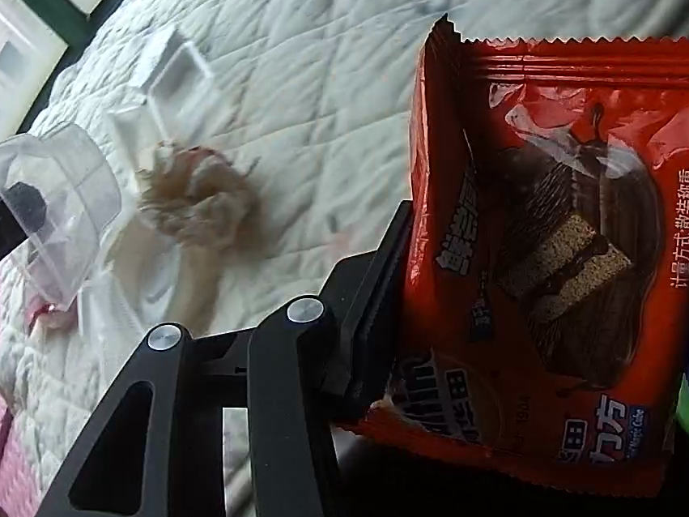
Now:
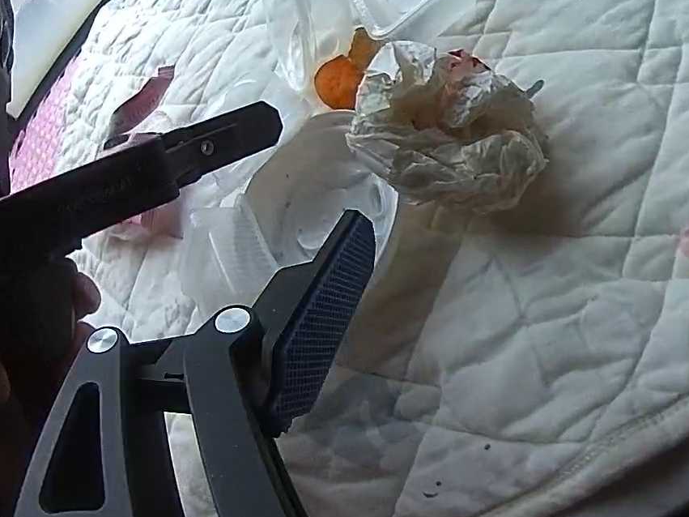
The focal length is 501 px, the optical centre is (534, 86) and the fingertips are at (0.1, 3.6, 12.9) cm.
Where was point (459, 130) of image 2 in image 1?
[192, 197]
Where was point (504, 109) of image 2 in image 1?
[216, 179]
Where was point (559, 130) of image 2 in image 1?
[265, 189]
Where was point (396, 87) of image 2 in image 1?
[153, 175]
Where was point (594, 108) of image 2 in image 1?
[284, 169]
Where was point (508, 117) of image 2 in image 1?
[219, 184]
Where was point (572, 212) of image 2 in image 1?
[270, 242]
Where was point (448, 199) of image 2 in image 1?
[194, 241]
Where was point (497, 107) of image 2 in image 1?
[211, 178]
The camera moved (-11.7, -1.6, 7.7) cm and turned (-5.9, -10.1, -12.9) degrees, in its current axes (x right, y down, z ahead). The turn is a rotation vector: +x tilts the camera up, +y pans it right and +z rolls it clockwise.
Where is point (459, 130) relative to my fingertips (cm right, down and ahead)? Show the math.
Same point in image 1: (192, 197)
Lens distortion: too large to triangulate
Depth by eye ≈ 15.7 cm
Right of the camera = (x − centre x) × depth / focal length = (459 − 534) × 15.7 / 501 = -2.4 cm
Down from the camera = (y − centre y) × depth / focal length = (130 − 86) × 15.7 / 501 = 1.4 cm
Offset = (right, down, depth) − fingertips = (-2.4, 1.4, 15.7) − (0.1, 3.6, 12.9) = (-2.5, -2.2, 2.8) cm
Between the fingers? no
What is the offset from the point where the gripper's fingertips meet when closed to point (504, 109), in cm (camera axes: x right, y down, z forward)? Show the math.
Same point in image 1: (216, 179)
Lens distortion: too large to triangulate
Depth by eye ≈ 16.4 cm
Right of the camera = (x − centre x) × depth / focal length = (504 − 534) × 16.4 / 501 = -1.0 cm
Down from the camera = (y − centre y) × depth / focal length = (109 − 86) × 16.4 / 501 = 0.8 cm
Offset = (right, down, depth) − fingertips = (-1.0, 0.8, 16.4) − (0.1, 3.6, 12.9) = (-1.1, -2.8, 3.5) cm
Between the fingers? no
